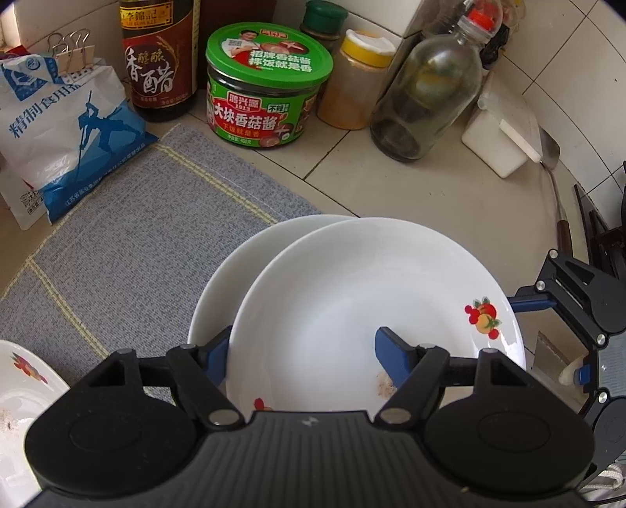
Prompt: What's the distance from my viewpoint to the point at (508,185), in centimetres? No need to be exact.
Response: 33 cm

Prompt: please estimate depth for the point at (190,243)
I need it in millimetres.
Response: 189 mm

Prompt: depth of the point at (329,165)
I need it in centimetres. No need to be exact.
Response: 25 cm

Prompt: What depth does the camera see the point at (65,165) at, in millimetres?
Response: 148 mm

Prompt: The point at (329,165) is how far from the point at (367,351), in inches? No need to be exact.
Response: 6 in

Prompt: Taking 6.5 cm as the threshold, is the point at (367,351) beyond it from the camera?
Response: yep

